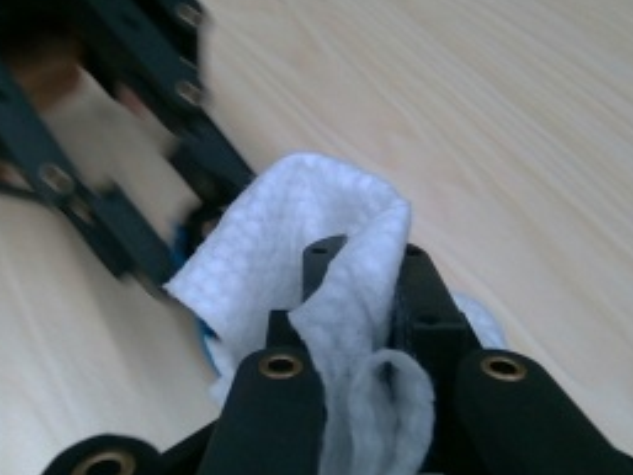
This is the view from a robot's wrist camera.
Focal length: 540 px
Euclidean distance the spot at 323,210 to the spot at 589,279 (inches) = 5.3
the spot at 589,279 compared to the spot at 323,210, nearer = spot at 323,210
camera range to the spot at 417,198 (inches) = 8.9
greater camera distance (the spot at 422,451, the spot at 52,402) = spot at 52,402
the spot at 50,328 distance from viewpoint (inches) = 7.1
